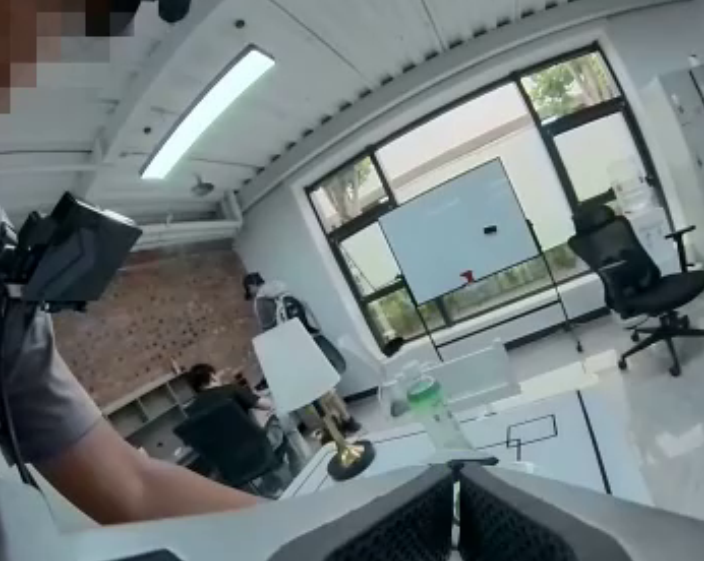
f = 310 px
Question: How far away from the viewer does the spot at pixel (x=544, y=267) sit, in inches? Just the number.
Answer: 106.6

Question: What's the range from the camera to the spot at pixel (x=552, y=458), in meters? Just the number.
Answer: 0.359

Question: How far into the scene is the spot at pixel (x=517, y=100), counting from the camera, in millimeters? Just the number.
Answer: 2579

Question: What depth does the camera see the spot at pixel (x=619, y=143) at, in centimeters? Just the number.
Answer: 215.3

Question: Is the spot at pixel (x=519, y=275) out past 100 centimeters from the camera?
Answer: Yes

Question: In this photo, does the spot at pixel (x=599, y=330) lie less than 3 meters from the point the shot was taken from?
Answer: Yes

